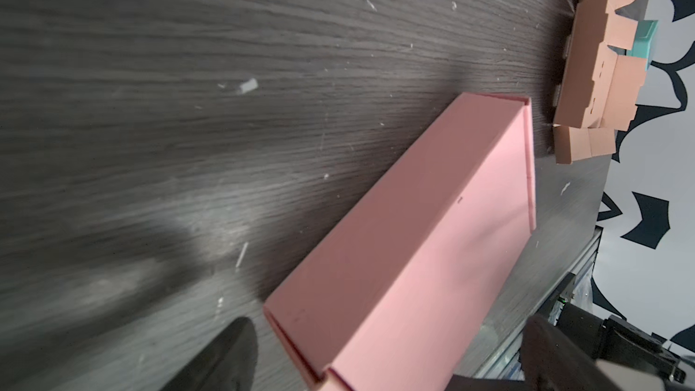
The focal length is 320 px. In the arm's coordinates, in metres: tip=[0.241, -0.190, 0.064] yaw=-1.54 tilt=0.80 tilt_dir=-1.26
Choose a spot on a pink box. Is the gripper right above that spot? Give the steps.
Pink box: at (407, 272)
Spot straight below the gripper: (313, 280)
Error right in the image ≈ 0.025 m
Error up in the image ≈ 0.003 m
Image right, in the arm's axes = (cos(yaw), sin(yaw)) = (cos(-1.54), sin(-1.54)) = (0.031, -1.000)
Image up, in the arm's axes = (-sin(yaw), cos(yaw)) = (1.000, 0.031)
Move = error right * image right + error up * image up = 0.025 * (0.031, -1.000) + 0.003 * (1.000, 0.031) = (0.004, -0.025) m
New position = tip + move = (0.241, -0.190) + (0.004, -0.025) = (0.245, -0.215) m
Distance to move = sqrt(0.004^2 + (-0.025)^2) = 0.025 m
Lined up (within 0.02 m)? 0.025 >= 0.02, so no
